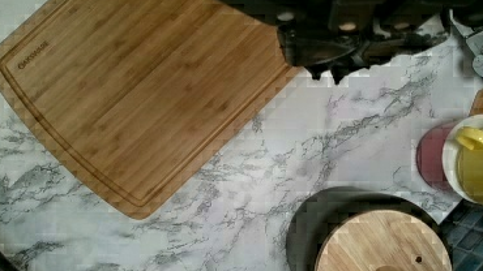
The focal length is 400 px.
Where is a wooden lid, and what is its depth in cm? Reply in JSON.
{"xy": [384, 241], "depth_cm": 40.6}
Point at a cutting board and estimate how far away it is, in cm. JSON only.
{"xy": [135, 74], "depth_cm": 53.0}
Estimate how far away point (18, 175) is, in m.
0.526
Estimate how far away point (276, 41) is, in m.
0.547
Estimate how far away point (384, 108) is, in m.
0.576
